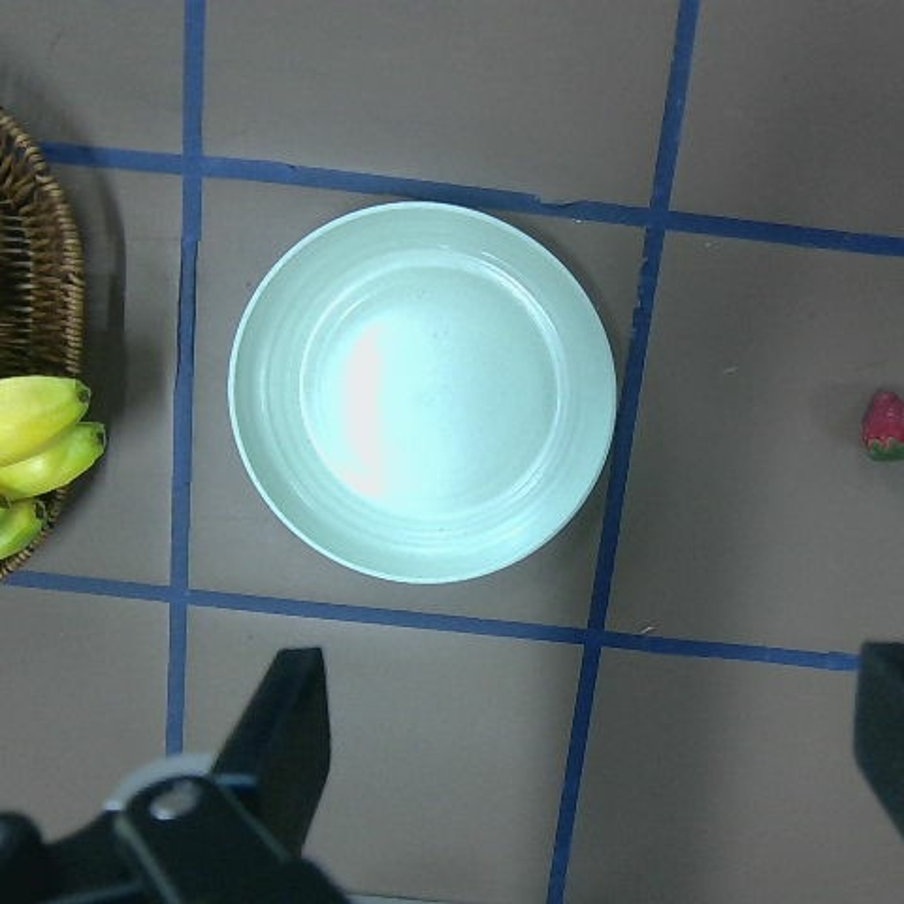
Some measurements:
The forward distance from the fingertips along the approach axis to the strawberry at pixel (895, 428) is 11.9 in.
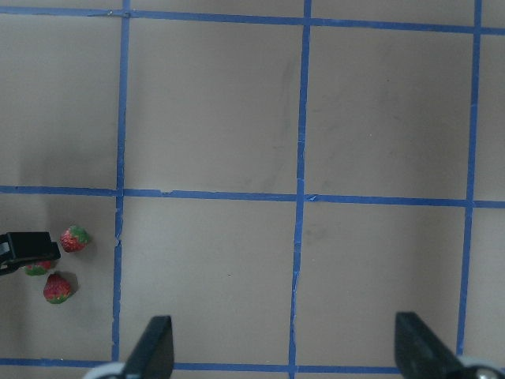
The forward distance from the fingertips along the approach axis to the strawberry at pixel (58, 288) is 11.9 in.
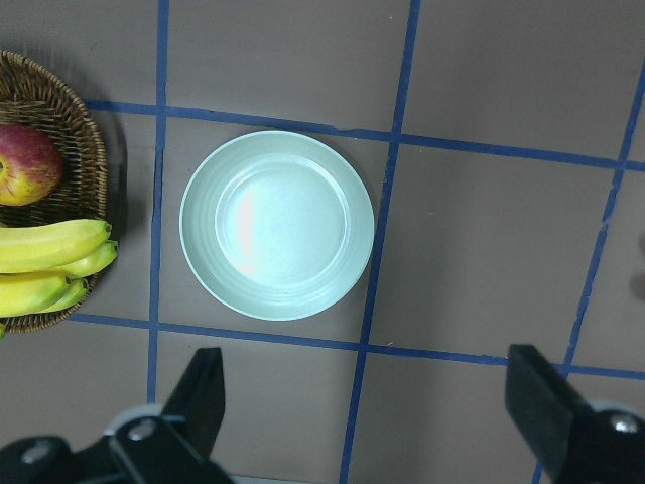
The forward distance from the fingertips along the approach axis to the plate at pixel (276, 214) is 13.2 in.
